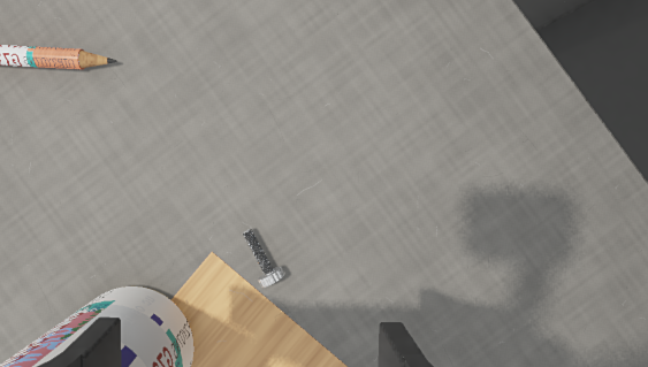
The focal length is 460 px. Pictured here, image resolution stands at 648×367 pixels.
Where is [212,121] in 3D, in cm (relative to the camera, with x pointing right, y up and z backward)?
(-6.2, 3.4, -24.2)

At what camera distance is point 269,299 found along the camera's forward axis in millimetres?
249

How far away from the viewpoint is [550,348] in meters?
0.263

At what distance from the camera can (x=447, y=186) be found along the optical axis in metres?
0.255

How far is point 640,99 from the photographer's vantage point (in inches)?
20.47

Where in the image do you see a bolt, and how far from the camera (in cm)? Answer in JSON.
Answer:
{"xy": [262, 261], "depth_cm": 23.8}

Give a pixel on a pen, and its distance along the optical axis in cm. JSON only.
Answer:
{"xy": [1, 54], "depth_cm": 22.0}

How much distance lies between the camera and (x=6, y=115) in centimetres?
23.2

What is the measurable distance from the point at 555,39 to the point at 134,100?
512 mm

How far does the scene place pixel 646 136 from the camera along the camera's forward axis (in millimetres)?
551

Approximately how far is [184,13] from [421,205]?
165 mm

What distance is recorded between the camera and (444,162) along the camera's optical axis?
10.01 inches

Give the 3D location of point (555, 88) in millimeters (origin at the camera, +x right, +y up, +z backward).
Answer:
(122, 52, -258)

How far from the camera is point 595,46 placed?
1.709 feet
